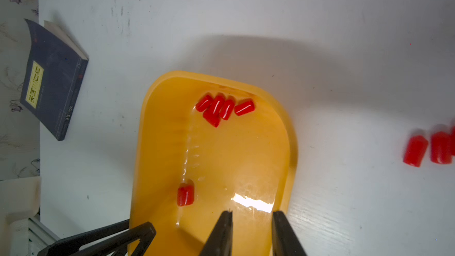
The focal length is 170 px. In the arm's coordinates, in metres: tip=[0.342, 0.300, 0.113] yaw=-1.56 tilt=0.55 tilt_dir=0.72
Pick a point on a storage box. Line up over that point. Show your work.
Storage box: at (252, 202)
Where the gripper would land: (283, 167)
Offset right in the image: about -0.035 m
Offset up in the image: about -0.044 m
Image right, in the arm's axes = (cos(yaw), sin(yaw)) = (cos(-1.56), sin(-1.56)) = (0.011, -1.000)
Image up, in the arm's axes = (-sin(yaw), cos(yaw)) = (1.000, 0.011)
Move = offset right * image right + offset up * image up = -0.035 * (0.011, -1.000) + (-0.044) * (1.000, 0.011) = (-0.044, 0.035) m
Target = tip + move = (0.342, 0.300) + (-0.044, 0.035) = (0.298, 0.335) m
Length of the move = sqrt((-0.044)^2 + 0.035^2) = 0.056 m
Lined up before moving (within 0.02 m)? 0.056 >= 0.02, so no
